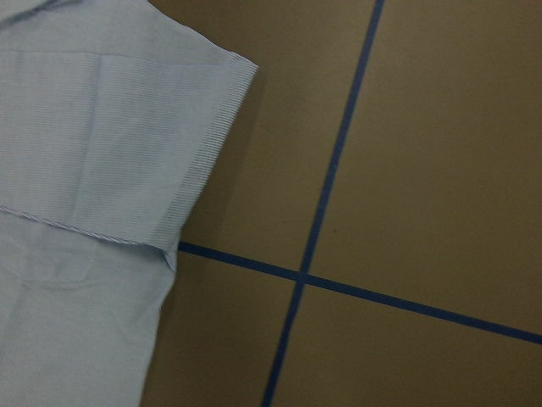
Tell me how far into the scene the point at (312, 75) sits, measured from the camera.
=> I'd estimate 43.0 cm.
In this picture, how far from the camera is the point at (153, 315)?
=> 39.8 cm or so.
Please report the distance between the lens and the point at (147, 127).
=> About 41.2 cm from the camera.
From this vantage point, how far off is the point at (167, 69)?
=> Estimated at 41.8 cm.
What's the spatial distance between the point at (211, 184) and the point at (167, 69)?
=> I'd say 13.2 cm.
